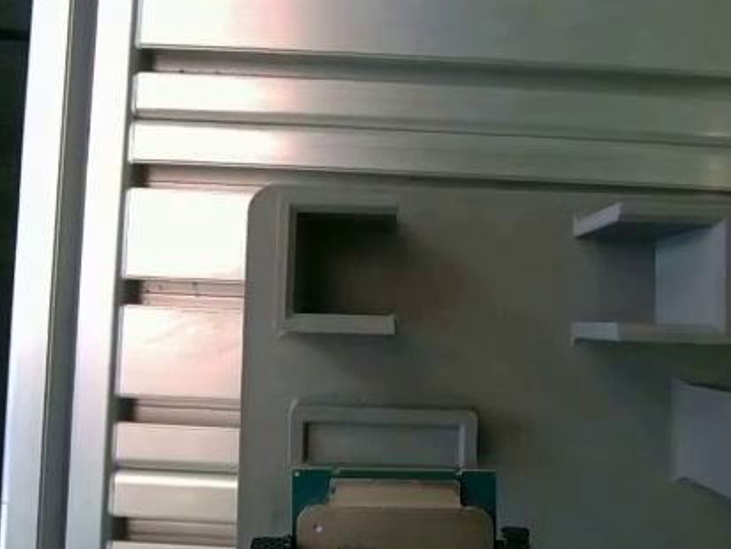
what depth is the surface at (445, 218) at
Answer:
about 9.2 in
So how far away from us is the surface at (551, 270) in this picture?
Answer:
about 9.2 in
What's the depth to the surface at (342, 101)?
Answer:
about 9.6 in
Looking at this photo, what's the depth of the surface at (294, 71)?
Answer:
about 9.6 in
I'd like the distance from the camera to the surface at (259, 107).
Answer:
about 9.5 in
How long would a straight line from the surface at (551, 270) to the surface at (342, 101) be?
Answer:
about 3.6 in
